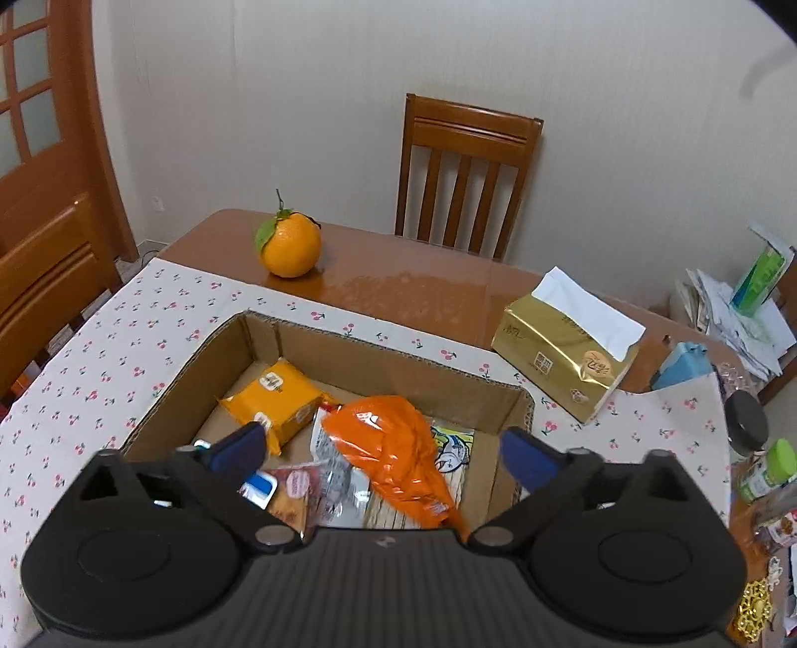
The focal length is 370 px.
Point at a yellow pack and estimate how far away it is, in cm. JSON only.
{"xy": [272, 402], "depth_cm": 27.3}
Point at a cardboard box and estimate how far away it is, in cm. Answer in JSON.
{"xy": [404, 359], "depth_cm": 27.9}
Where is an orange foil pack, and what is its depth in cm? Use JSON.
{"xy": [394, 459], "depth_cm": 24.3}
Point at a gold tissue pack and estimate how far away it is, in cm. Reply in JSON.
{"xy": [568, 349], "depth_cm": 31.1}
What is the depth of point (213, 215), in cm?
56.9
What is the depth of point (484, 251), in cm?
112.0
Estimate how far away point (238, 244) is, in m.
0.50
